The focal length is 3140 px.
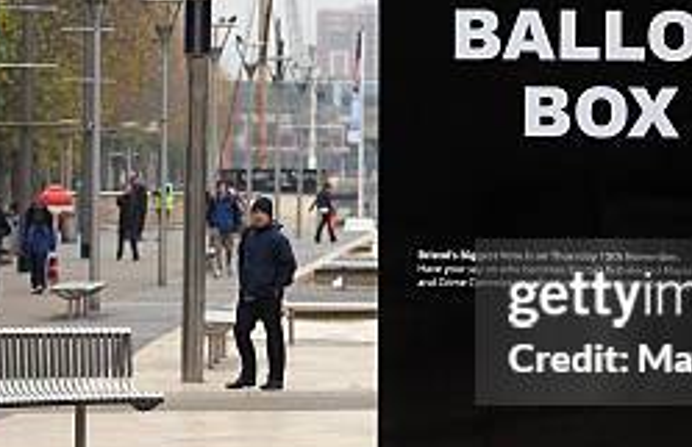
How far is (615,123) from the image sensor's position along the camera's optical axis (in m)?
14.6

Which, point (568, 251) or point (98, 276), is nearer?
point (568, 251)

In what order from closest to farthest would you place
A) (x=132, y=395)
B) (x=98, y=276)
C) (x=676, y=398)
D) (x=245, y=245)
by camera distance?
(x=676, y=398), (x=132, y=395), (x=245, y=245), (x=98, y=276)

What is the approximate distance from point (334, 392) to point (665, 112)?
41.5ft

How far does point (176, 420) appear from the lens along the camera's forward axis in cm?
2390

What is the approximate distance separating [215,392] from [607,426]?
484 inches

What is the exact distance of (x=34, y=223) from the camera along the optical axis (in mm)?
50357

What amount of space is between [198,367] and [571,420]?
13.6 meters

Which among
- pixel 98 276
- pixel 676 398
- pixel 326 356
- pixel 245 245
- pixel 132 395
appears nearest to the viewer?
pixel 676 398

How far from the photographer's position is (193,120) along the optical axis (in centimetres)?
2784

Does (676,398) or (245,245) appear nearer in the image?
(676,398)

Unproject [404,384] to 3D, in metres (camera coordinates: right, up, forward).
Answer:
(0.27, -0.75, 14.59)

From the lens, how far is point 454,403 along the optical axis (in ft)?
48.0

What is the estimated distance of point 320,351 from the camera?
1339 inches

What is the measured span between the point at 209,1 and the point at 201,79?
2.34 ft

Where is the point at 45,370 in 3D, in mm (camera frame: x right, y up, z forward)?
(-1881, -923, 19674)

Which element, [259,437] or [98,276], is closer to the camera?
[259,437]

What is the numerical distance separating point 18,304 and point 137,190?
86.7ft

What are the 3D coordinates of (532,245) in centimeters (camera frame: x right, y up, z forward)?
(87, -10, 1462)

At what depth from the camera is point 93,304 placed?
43.9 m

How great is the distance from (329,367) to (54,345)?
11.5 metres

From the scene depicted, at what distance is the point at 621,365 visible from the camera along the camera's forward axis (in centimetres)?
1460

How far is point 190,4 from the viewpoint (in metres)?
28.4
